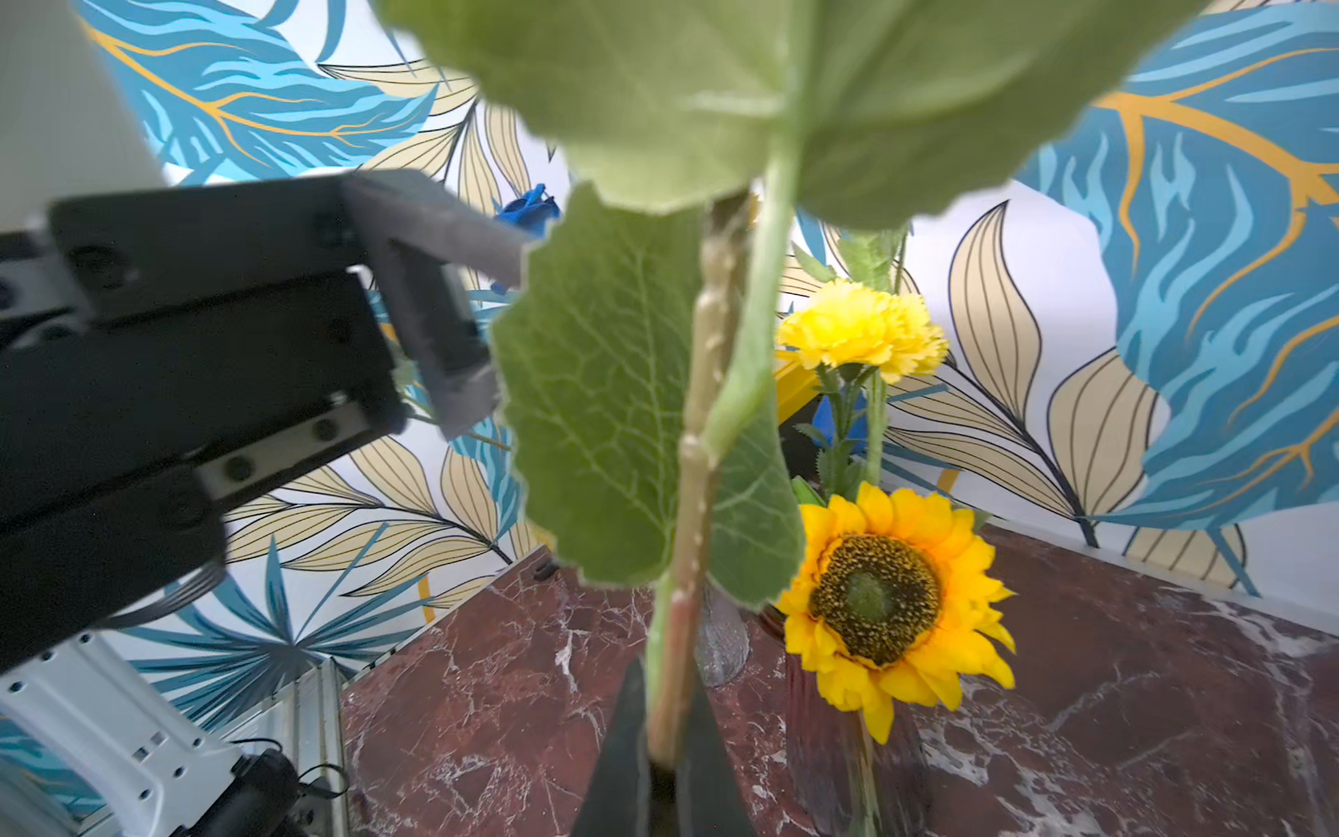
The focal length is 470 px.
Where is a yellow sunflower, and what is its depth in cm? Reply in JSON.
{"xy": [890, 597], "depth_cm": 20.9}
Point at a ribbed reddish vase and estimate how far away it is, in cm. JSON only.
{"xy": [825, 777], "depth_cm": 32.5}
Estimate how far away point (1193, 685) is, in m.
0.376
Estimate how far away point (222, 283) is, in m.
0.101
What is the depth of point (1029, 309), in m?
0.483
